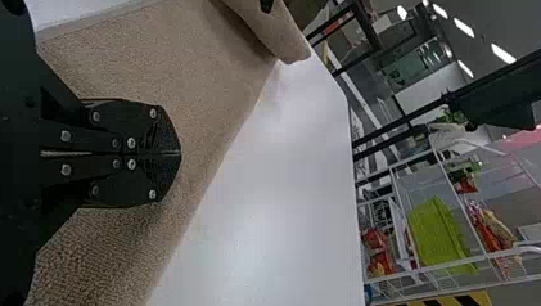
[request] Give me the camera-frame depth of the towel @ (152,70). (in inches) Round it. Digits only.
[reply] 10
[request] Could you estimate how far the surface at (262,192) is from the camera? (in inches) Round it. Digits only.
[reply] 13
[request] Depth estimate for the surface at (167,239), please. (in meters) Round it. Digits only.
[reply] 0.21
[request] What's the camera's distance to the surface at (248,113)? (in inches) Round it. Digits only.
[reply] 15
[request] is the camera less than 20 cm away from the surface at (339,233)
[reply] no
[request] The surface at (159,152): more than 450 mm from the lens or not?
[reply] no
